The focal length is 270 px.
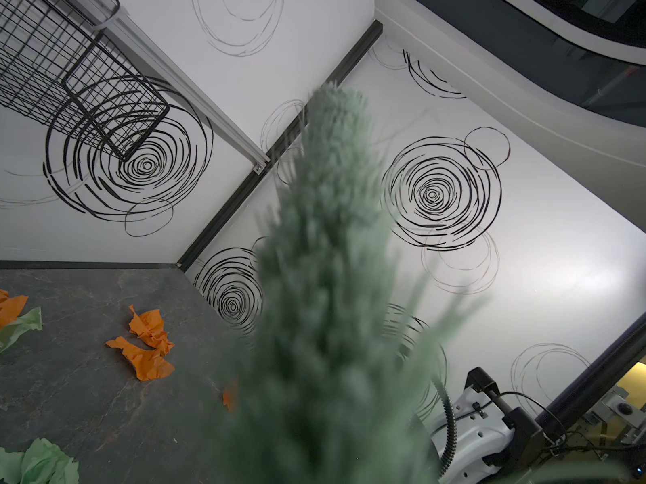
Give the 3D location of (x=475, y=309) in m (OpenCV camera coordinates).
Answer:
(0.405, 0.168, 0.715)

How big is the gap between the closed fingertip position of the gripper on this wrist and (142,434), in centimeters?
47.7

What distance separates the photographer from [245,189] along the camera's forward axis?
2.872ft

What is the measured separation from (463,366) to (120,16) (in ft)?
3.103

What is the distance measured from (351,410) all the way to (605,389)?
3.017 ft

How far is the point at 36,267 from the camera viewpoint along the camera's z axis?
0.503m

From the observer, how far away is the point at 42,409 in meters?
0.349

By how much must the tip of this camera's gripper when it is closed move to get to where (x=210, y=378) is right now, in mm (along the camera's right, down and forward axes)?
(-248, 230, 501)

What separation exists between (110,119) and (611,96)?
234.7 centimetres

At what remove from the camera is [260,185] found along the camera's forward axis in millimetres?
888

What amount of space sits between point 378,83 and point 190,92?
56.8cm

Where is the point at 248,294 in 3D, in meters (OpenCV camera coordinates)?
(-0.239, 0.158, 0.864)

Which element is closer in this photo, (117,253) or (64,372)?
(64,372)

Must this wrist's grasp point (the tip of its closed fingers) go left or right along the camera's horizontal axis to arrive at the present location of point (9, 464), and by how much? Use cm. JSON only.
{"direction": "left", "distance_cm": 34.3}

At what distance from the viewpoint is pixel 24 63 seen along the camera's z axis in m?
0.355

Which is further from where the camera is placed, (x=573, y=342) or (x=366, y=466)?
(x=573, y=342)

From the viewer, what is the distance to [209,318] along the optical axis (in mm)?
762

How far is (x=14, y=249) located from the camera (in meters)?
0.484

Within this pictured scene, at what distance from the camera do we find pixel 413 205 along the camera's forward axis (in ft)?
2.567

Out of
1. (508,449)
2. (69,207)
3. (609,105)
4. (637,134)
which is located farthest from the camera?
(609,105)

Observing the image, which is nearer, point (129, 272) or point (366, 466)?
point (366, 466)

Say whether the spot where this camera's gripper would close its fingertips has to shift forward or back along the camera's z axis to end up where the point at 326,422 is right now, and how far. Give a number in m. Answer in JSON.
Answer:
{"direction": "back", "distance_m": 0.028}

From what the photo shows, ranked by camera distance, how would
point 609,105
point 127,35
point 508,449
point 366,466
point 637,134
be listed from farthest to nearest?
1. point 609,105
2. point 637,134
3. point 127,35
4. point 508,449
5. point 366,466

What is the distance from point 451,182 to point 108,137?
0.800 meters

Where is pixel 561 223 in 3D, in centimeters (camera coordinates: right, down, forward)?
(62.1, -4.5, 69.9)

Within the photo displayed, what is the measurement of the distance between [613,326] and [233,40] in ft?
3.481

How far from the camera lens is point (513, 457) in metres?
0.301
